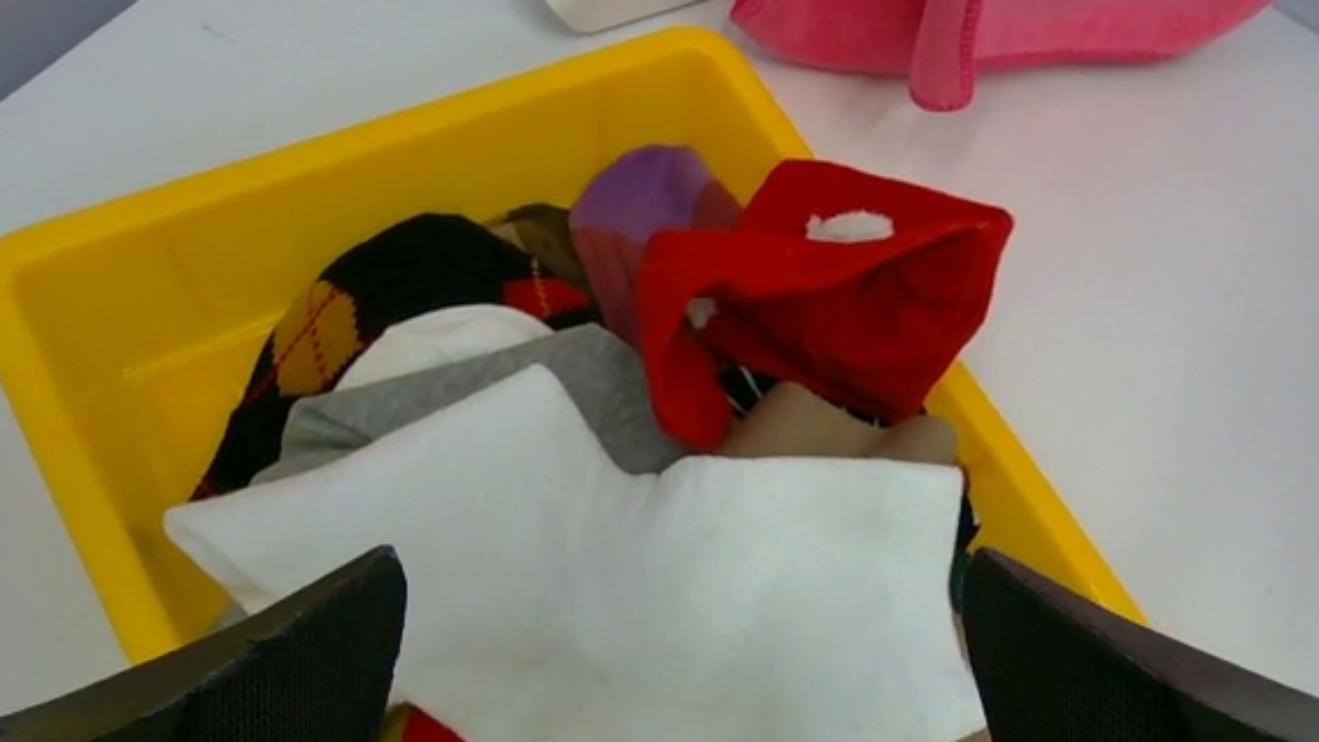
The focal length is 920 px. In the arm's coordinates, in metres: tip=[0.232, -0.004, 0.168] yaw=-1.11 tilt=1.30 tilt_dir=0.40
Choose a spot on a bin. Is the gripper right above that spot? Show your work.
Bin: at (124, 315)
Spot straight below the gripper: (612, 675)
Error right in the image ≈ -0.145 m
Error up in the image ≈ 0.108 m
Image right, in the arm's axes = (cos(yaw), sin(yaw)) = (cos(-1.11), sin(-1.11)) = (0.445, -0.896)
Image up, in the arm's axes = (-sin(yaw), cos(yaw)) = (0.896, 0.445)
Move = error right × image right + error up × image up = -0.145 × (0.445, -0.896) + 0.108 × (0.896, 0.445) = (0.032, 0.178) m
Target = tip + move = (0.232, -0.004) + (0.032, 0.178) = (0.264, 0.174) m
Length of the move = √(0.032² + 0.178²) = 0.181 m
Lined up (within 0.02 m)? 0.181 ≥ 0.02, so no
